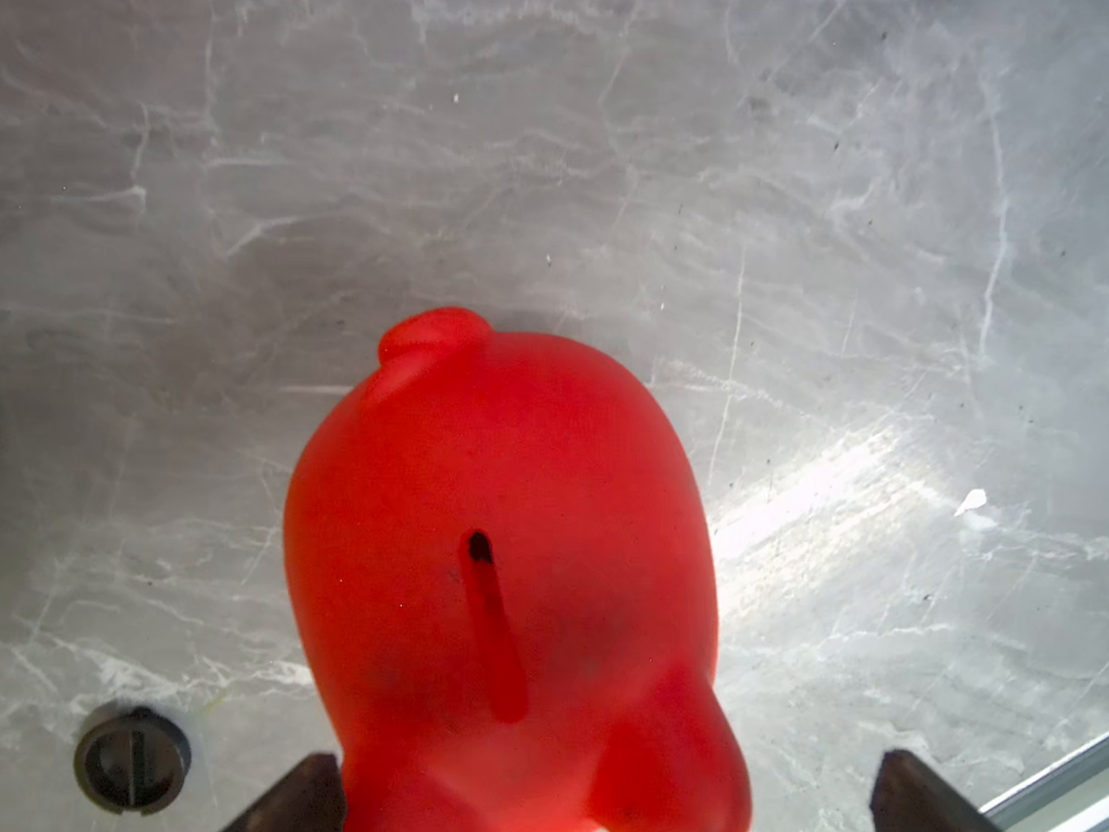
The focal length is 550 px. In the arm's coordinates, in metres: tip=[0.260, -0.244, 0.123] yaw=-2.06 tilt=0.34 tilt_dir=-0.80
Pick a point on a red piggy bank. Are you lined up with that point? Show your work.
Red piggy bank: at (508, 533)
Where the gripper would land: (609, 754)
Gap right in the image ≈ -0.017 m
Gap up in the image ≈ 0.038 m
Image right, in the arm's axes = (cos(yaw), sin(yaw)) = (cos(-2.06), sin(-2.06)) = (-0.470, -0.883)
Image up, in the arm's axes = (-sin(yaw), cos(yaw)) = (0.883, -0.470)
Move = gap right × image right + gap up × image up = -0.017 × (-0.470, -0.883) + 0.038 × (0.883, -0.470) = (0.042, -0.003) m
Target = tip + move = (0.260, -0.244) + (0.042, -0.003) = (0.302, -0.247) m
Length of the move = √(0.042² + (-0.003)²) = 0.042 m
Lined up (within 0.02 m)? 0.042 ≥ 0.02, so no
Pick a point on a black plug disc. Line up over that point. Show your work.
Black plug disc: at (133, 758)
Where the gripper would land: (609, 754)
Gap right in the image ≈ -0.157 m
Gap up in the image ≈ -0.056 m
Image right, in the arm's axes = (cos(yaw), sin(yaw)) = (cos(-2.06), sin(-2.06)) = (-0.470, -0.883)
Image up, in the arm's axes = (-sin(yaw), cos(yaw)) = (0.883, -0.470)
Move = gap right × image right + gap up × image up = -0.157 × (-0.470, -0.883) + (-0.056) × (0.883, -0.470) = (0.024, 0.165) m
Target = tip + move = (0.260, -0.244) + (0.024, 0.165) = (0.284, -0.079) m
Length of the move = √(0.024² + 0.165²) = 0.167 m
Lined up before the move (within 0.02 m)? 0.167 ≥ 0.02, so no
